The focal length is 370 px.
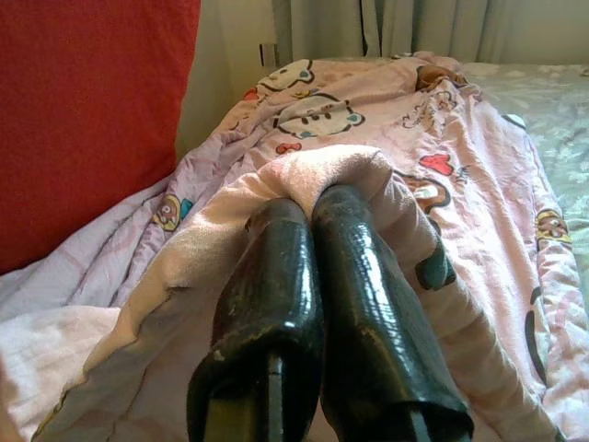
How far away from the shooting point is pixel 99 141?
0.517 m

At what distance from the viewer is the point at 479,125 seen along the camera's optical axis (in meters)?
0.797

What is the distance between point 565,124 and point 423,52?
44.6 cm

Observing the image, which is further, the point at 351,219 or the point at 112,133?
the point at 112,133

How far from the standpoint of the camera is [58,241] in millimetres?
536

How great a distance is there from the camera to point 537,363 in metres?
0.400

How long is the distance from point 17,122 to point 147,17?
21.5 centimetres

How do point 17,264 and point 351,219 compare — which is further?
point 17,264

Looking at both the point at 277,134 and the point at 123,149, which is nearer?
the point at 123,149

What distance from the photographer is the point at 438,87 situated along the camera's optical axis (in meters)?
0.914

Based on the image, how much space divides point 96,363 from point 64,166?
1.457 ft

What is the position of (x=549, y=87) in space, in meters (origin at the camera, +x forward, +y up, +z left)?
(1.004, 0.360, -0.717)

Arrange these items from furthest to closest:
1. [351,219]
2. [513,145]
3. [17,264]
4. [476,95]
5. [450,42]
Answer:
[450,42] > [476,95] > [513,145] > [17,264] > [351,219]

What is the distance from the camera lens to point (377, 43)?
126.9 centimetres

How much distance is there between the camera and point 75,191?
0.519m

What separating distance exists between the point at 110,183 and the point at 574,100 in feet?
3.601

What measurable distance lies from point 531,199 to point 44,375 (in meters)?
0.700

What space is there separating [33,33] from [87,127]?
13.2 centimetres

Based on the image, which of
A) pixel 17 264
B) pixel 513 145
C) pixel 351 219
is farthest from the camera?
pixel 513 145

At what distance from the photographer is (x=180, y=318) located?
0.346ft

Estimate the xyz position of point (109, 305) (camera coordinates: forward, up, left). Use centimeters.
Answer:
(46.9, -11.1, 22.8)

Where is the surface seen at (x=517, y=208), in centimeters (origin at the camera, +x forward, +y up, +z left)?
(59.8, 1.5, -37.3)

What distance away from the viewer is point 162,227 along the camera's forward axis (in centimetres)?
58.7
